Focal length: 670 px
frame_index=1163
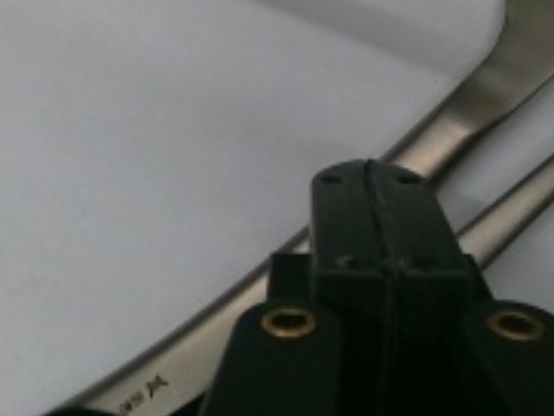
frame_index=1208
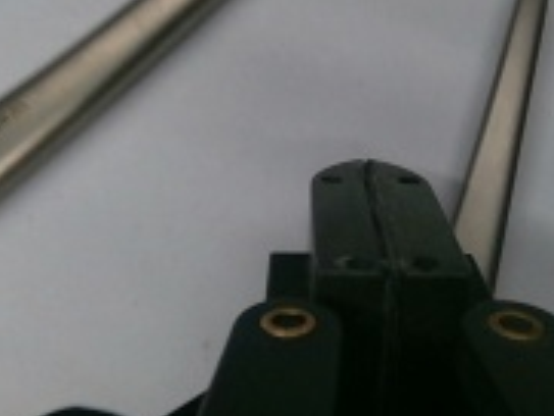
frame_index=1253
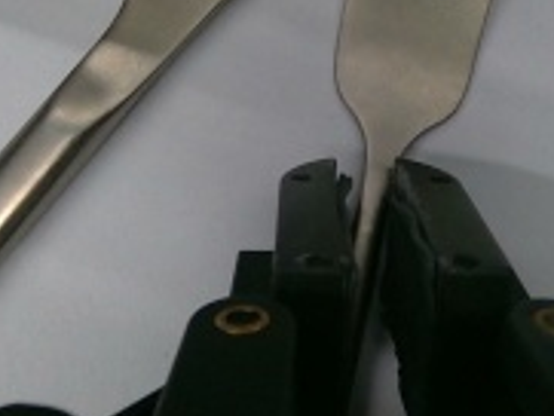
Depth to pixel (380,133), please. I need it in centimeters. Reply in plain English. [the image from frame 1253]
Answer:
From the lens, pixel (380,133) is about 10.9 cm away.
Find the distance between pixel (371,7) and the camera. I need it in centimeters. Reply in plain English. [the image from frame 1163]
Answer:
Pixel (371,7) has a depth from the camera of 13.2 cm.
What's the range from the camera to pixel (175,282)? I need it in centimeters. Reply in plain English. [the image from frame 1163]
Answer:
Along the camera's viewing axis, pixel (175,282) is 11.8 cm out.
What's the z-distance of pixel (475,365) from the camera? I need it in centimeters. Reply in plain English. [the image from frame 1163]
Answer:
The image puts pixel (475,365) at a depth of 6.7 cm.
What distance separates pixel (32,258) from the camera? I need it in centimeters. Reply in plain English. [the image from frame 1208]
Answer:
Pixel (32,258) sits 12.1 cm from the camera.
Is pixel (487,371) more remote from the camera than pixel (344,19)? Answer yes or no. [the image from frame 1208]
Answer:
no
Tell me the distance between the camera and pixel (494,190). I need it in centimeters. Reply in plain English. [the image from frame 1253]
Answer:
The distance from the camera to pixel (494,190) is 10.9 cm.
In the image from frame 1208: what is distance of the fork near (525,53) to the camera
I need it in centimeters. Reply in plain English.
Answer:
The estimated depth of the fork near (525,53) from the camera is 12.1 cm.
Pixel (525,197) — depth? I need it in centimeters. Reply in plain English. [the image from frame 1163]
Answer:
The distance from the camera to pixel (525,197) is 11.5 cm.
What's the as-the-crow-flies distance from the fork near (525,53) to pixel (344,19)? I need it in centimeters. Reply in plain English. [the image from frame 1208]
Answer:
The fork near (525,53) and pixel (344,19) are 3.4 cm apart.
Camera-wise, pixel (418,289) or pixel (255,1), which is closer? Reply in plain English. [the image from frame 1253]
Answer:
Measured from the camera, the closer of pixel (418,289) and pixel (255,1) is pixel (418,289).
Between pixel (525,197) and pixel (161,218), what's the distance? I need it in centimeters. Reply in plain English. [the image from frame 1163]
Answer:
The actual distance between pixel (525,197) and pixel (161,218) is close to 6.5 cm.
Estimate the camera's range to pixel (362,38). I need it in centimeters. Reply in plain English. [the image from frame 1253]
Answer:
Pixel (362,38) has a depth from the camera of 10.9 cm.
